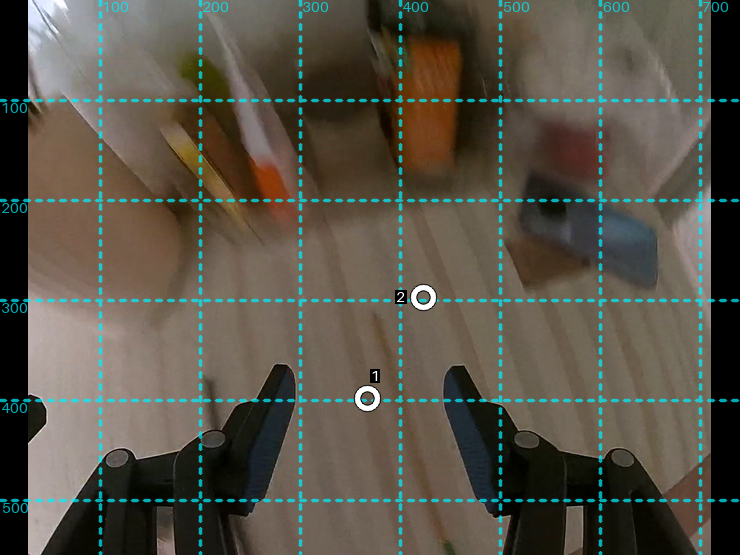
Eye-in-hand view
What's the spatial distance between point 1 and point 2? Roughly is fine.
Around 8 centimetres
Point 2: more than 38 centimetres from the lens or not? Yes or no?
No
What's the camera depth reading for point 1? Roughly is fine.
Around 22 centimetres
